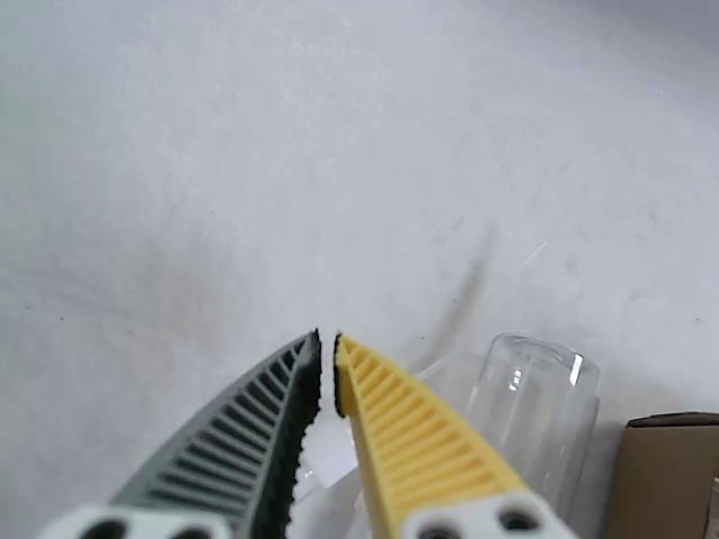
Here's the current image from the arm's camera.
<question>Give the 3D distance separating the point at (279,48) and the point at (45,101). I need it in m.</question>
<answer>0.115 metres</answer>
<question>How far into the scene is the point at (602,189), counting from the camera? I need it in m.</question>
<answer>0.264 metres</answer>
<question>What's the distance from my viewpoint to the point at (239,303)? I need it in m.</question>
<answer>0.213 metres</answer>
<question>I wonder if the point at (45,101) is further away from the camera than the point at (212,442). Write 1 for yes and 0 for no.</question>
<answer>1</answer>
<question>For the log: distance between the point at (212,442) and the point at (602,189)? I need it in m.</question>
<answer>0.240 metres</answer>
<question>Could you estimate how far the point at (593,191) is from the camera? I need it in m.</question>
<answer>0.262 metres</answer>
